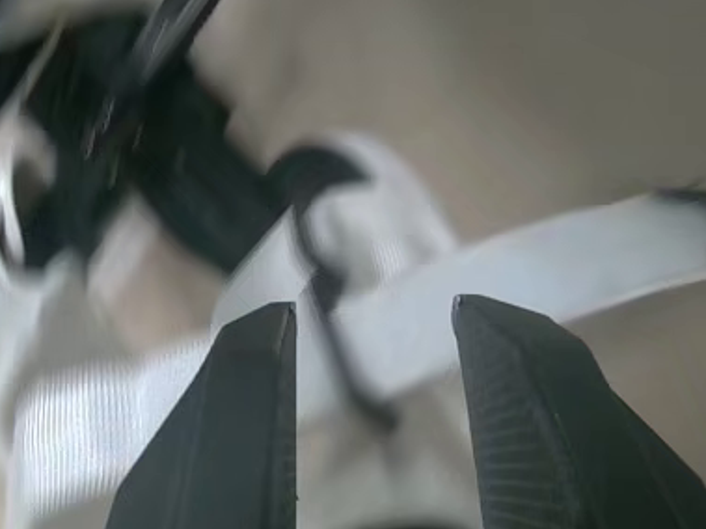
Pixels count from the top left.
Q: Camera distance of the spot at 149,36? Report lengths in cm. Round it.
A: 22 centimeters.
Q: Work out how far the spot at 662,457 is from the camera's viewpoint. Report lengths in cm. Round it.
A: 7 centimeters.
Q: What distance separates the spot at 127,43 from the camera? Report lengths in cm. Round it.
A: 22 centimeters.
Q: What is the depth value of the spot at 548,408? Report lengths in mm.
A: 70 millimeters.
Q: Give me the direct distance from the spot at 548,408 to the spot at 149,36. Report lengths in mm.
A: 186 millimeters.
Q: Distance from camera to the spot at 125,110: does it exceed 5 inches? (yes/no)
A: Yes.
